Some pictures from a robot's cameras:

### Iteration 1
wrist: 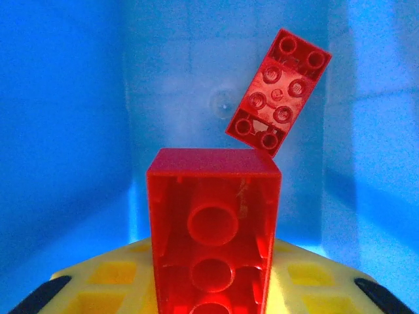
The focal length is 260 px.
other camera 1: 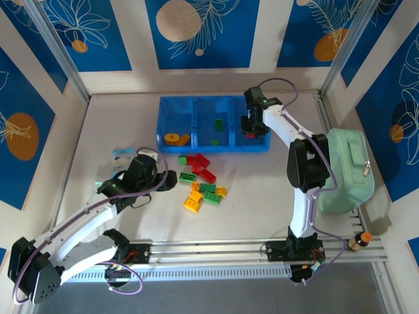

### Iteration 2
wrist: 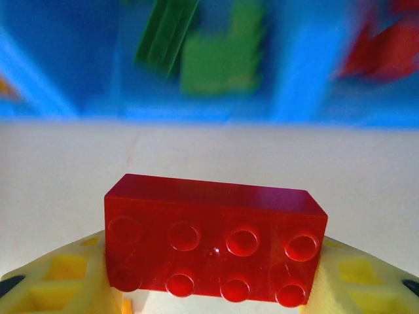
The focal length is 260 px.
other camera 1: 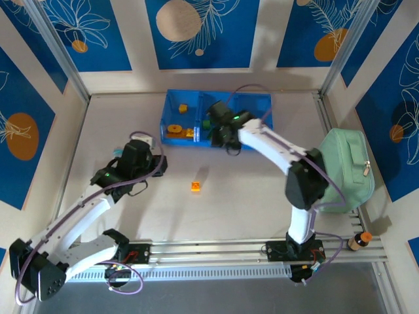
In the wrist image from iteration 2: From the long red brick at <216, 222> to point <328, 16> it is 9.2 centimeters.
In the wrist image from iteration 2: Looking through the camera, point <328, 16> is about 10.1 centimeters away.
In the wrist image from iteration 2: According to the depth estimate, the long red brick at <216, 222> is 7.0 centimeters from the camera.
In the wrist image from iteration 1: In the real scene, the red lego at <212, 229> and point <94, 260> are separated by 3.6 centimeters, point to point.
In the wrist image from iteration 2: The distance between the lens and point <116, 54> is 22.0 centimeters.
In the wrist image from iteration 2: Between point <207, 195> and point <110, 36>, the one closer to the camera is point <207, 195>.
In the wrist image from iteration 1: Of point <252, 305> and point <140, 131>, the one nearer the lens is point <252, 305>.
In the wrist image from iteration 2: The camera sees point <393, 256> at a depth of 21.2 centimeters.
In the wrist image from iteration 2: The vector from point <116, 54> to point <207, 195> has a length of 19.4 centimeters.
